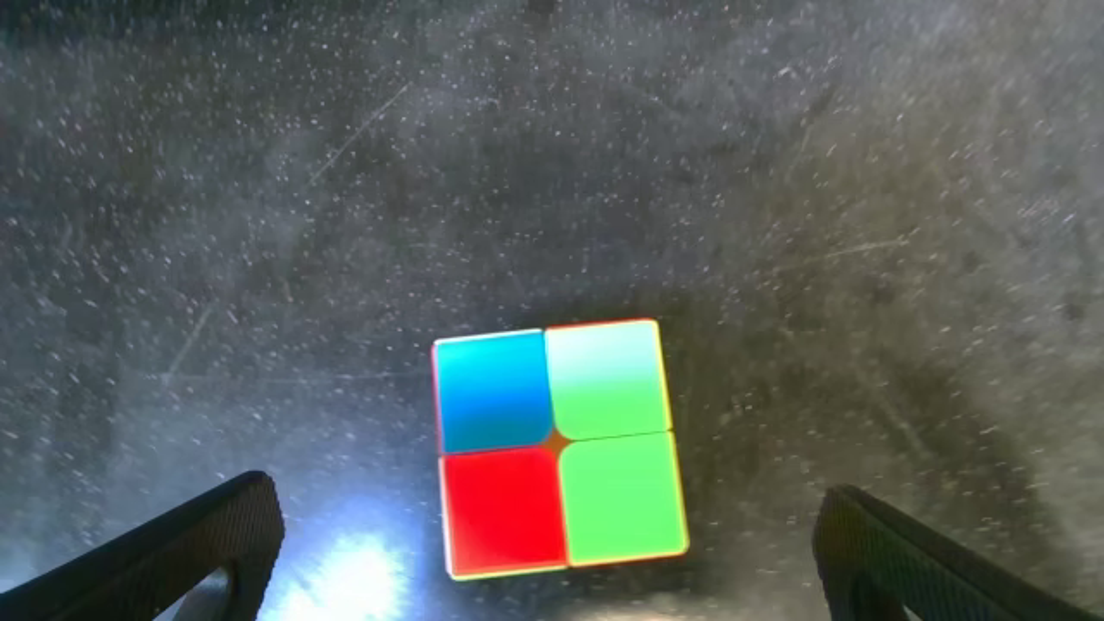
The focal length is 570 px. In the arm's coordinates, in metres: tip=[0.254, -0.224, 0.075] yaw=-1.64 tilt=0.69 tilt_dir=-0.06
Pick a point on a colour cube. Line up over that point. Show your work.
Colour cube: at (556, 445)
Where the gripper would land: (551, 479)
Offset right in the image ≈ 0.001 m
Offset up in the image ≈ 0.007 m
Image right, in the arm's axes = (cos(yaw), sin(yaw)) = (cos(-1.64), sin(-1.64)) = (-0.069, -0.998)
Image up, in the arm's axes = (-sin(yaw), cos(yaw)) = (0.998, -0.069)
Move = offset right · image right + offset up · image up = 0.001 · (-0.069, -0.998) + 0.007 · (0.998, -0.069) = (0.007, -0.001) m
Goal = tip + move = (0.254, -0.224) + (0.007, -0.001) = (0.261, -0.225) m
Length of the move = √(0.007² + (-0.001)²) = 0.007 m
Lined up already (within 0.02 m)? 0.007 < 0.02, so yes
